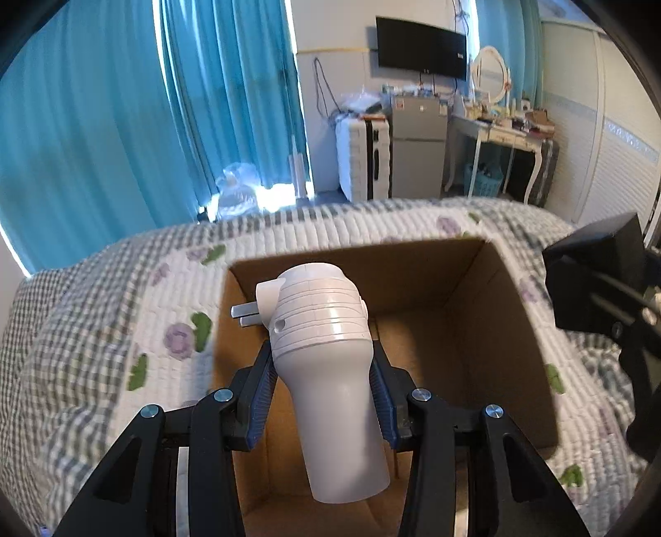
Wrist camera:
Say the depth of the open cardboard box at pixel (495, 331). Use inches. Tell me briefly.
Answer:
About 7.1 in.
Could you estimate how far the point at (297, 155) is from the camera (inches)? Tell me briefly.
Answer:
I'd estimate 70.5 in.
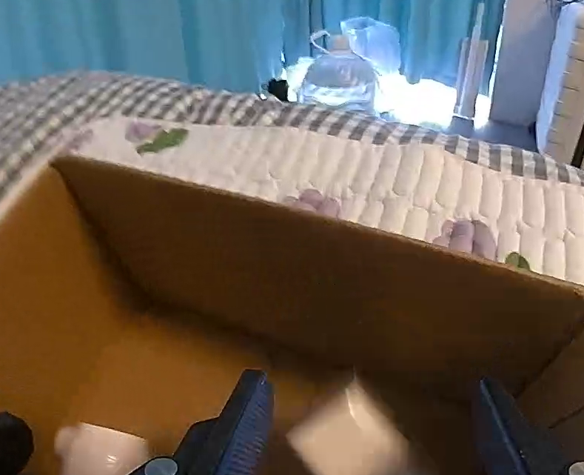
Say the depth of the point at (257, 18). Use inches. Tell me briefly.
Answer:
About 66.9 in.
Could you estimate how far the point at (360, 86) is from the camera (inches)? Tell me briefly.
Answer:
I'd estimate 53.3 in.
